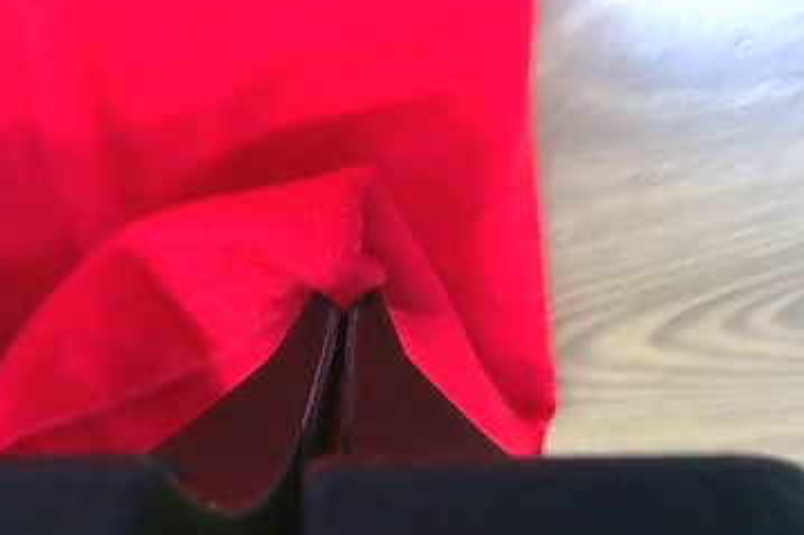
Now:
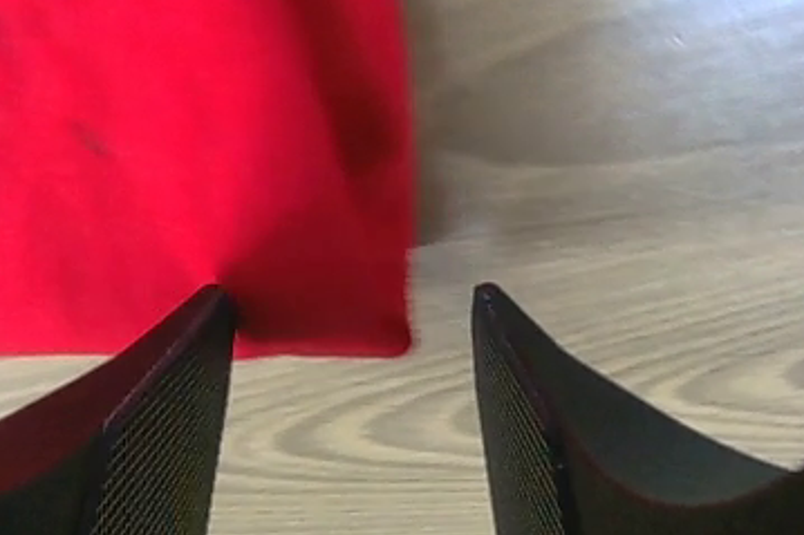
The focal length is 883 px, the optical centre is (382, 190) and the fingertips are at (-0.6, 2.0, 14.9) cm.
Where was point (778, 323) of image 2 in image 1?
out of view
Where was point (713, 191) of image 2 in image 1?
out of view
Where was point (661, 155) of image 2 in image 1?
[778, 78]
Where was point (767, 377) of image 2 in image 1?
out of view
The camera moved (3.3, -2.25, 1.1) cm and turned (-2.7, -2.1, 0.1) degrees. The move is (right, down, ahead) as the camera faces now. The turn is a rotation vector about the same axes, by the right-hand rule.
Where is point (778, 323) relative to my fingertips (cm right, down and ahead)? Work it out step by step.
Match in image 1: out of view, so can't triangulate
Estimated depth ~ 16.3 cm
Right of the camera = (x - centre x) * depth / focal length = (778 - 382) * 16.3 / 883 = 7.3 cm
Down from the camera = (y - centre y) * depth / focal length = (323 - 190) * 16.3 / 883 = 2.5 cm
From the fingertips = (right, down, depth) - fingertips = (7.3, 2.5, 16.3) - (-0.6, 2.0, 14.9) = (7.9, 0.5, 1.4) cm
If I closed now, would that point be between the fingertips? no
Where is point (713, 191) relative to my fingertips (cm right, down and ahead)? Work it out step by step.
Match in image 1: out of view, so can't triangulate
Estimated depth ~ 14.9 cm
Right of the camera = (x - centre x) * depth / focal length = (713 - 382) * 14.9 / 883 = 5.6 cm
Down from the camera = (y - centre y) * depth / focal length = (191 - 190) * 14.9 / 883 = 0.0 cm
From the fingertips = (right, down, depth) - fingertips = (5.6, 0.0, 14.9) - (-0.6, 2.0, 14.9) = (6.2, -2.0, 0.0) cm
If I closed now, would that point be between the fingertips? no
